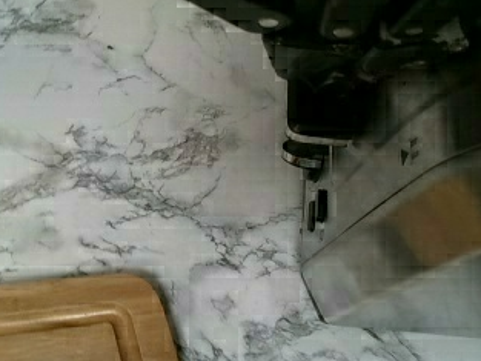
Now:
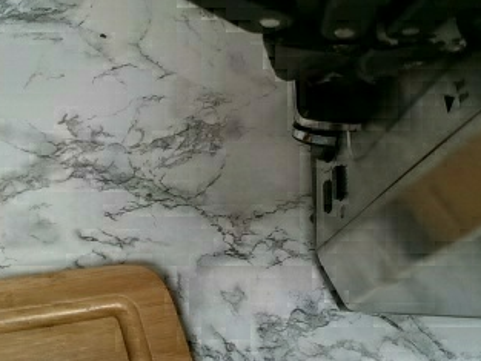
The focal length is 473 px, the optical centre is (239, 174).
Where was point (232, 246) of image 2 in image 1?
[224, 256]
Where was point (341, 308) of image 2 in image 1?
[322, 320]
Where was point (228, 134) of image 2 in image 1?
[225, 146]
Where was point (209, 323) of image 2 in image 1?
[199, 329]
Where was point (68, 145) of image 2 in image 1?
[74, 155]
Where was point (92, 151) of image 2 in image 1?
[96, 161]
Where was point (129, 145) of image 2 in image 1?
[131, 156]
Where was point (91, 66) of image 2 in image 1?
[97, 78]
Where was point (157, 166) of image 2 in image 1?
[156, 177]
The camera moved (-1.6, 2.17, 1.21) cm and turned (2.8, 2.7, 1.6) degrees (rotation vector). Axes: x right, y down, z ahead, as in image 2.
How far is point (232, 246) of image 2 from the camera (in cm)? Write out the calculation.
Same point in image 1: (224, 256)
Lens distortion: small
Without the rotation = (224, 256) rotated by (-2.8, -2.7, -1.6) degrees = (204, 281)
Parallax in y = 281 - 246 = 35 px
Pixels from centre = 281 - 174 = 107 px
Depth = (focal length * move down - pixels from centre * move ahead) / parallax = (473 * 2.17 - 107 * 1.21) / 35 = (1026.41 - 129.47) / 35 = 896.94 / 35 = 25.6 cm
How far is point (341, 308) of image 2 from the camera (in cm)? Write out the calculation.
Same point in image 1: (322, 320)
Lens distortion: small
Without the rotation = (322, 320) rotated by (-2.8, -2.7, -1.6) degrees = (305, 342)
Parallax in x = 305 - 341 = -36 px
Pixels from centre = 305 - 239 = 66 px
Depth = (focal length * move right - pixels from centre * move ahead) / parallax = (473 * (-1.6) - 66 * 1.21) / (-36) = (-756.8 - 79.86) / (-36) = -836.66 / (-36) = 23.2 cm
